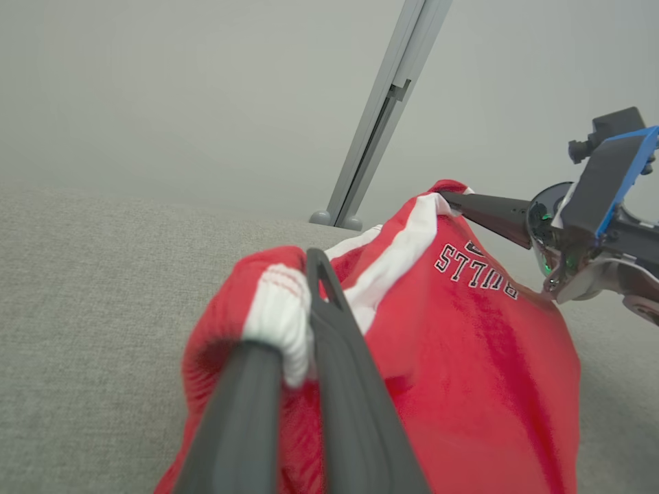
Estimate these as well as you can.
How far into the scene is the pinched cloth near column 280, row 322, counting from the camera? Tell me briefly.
7.0 centimetres from the camera.

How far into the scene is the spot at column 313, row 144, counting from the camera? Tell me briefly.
56.4 centimetres from the camera.

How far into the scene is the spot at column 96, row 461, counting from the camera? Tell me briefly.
11.7 centimetres from the camera.

